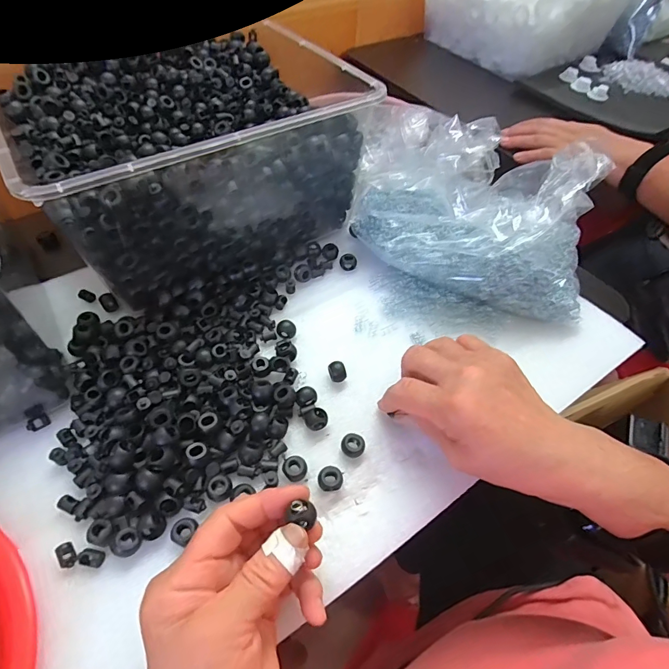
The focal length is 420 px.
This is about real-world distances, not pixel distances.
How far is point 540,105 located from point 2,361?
772mm

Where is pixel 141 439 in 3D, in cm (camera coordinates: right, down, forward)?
(-13.5, 7.5, 29.4)

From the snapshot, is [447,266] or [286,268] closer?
[447,266]

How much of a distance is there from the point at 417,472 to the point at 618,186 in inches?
19.30

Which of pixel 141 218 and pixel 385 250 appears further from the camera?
pixel 385 250

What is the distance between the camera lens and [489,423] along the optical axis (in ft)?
0.810

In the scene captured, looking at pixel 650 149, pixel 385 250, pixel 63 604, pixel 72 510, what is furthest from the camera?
pixel 650 149

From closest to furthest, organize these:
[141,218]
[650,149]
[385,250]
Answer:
[141,218] < [385,250] < [650,149]

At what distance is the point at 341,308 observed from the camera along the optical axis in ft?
1.305

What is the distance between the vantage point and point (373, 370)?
363 mm

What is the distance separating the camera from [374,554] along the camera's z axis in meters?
0.277

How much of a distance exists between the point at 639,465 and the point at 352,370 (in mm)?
210

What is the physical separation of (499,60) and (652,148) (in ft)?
1.032

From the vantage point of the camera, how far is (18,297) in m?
0.379

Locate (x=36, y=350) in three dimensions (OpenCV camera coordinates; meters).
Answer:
(-0.228, 0.013, 0.322)

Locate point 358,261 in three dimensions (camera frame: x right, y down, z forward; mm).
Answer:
(26, -76, 440)

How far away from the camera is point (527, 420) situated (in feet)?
0.837

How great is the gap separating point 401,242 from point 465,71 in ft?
1.941

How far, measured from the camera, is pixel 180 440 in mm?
299

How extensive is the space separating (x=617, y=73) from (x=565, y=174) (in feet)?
1.798

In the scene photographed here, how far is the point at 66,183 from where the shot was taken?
0.264m

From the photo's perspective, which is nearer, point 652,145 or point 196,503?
point 196,503

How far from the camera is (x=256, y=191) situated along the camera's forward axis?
1.166ft
